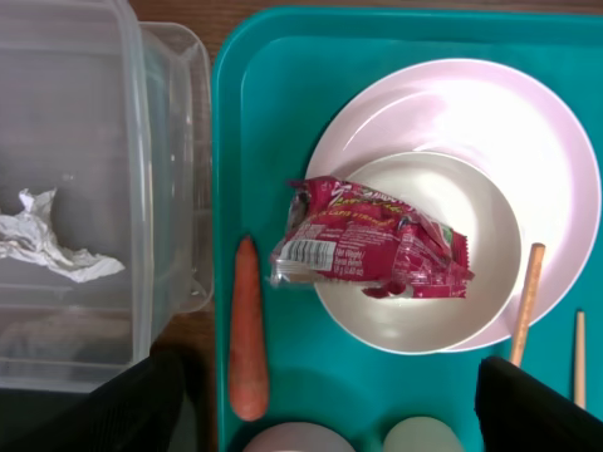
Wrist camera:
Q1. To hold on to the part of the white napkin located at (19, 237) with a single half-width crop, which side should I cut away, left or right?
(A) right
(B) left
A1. A

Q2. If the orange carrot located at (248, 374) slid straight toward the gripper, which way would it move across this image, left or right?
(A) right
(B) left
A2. A

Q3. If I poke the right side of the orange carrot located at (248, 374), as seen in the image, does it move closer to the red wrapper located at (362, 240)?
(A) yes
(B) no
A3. B

